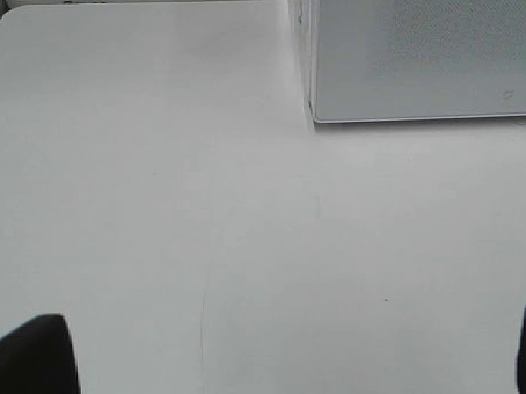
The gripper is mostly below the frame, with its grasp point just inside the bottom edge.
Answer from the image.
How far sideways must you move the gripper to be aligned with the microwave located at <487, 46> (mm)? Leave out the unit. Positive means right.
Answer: +162
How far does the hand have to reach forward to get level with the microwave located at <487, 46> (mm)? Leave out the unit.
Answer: 398
